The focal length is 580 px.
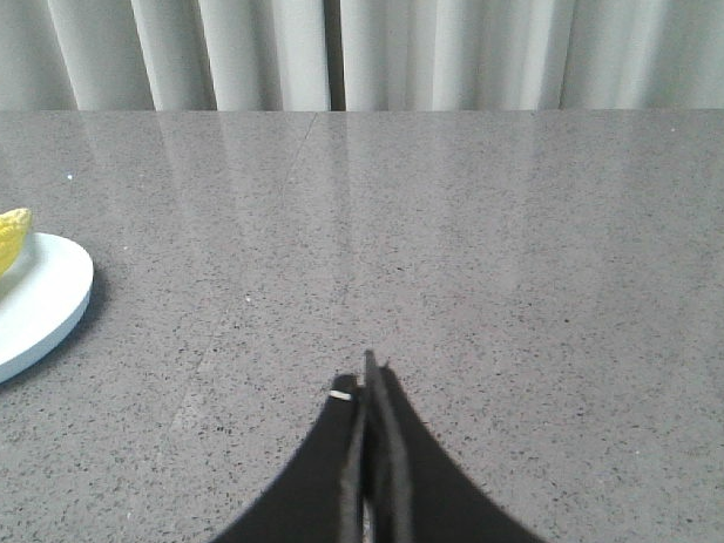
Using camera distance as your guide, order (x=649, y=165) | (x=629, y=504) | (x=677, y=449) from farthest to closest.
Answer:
(x=649, y=165) → (x=677, y=449) → (x=629, y=504)

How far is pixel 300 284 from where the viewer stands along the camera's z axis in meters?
0.43

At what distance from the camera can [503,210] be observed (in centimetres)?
51.7

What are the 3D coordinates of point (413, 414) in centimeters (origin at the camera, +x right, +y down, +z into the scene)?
(0.8, 2.3, 9.3)

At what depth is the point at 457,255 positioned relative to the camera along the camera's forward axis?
1.512 feet

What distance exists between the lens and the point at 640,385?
342 millimetres

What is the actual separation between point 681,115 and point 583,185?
24.3 cm

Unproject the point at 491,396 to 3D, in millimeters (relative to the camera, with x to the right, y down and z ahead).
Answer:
(75, 72, 337)

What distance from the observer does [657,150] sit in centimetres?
61.0

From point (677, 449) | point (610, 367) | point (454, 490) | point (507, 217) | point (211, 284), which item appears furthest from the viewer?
point (507, 217)

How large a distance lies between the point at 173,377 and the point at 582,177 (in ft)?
1.38

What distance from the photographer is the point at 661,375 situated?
0.35m

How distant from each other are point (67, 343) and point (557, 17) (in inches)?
24.06

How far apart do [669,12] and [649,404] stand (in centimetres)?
52.9

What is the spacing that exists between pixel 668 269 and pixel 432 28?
41.0cm

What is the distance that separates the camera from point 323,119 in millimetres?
723

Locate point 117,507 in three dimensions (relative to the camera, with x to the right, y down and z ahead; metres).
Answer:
(-0.119, 0.115, 0.287)

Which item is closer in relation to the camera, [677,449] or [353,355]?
[677,449]

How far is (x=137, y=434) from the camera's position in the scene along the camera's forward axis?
12.70 inches

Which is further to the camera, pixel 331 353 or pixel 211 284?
pixel 211 284

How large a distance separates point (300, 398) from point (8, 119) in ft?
2.17

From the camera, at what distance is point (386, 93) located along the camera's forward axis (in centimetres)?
75.7

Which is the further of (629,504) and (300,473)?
(629,504)
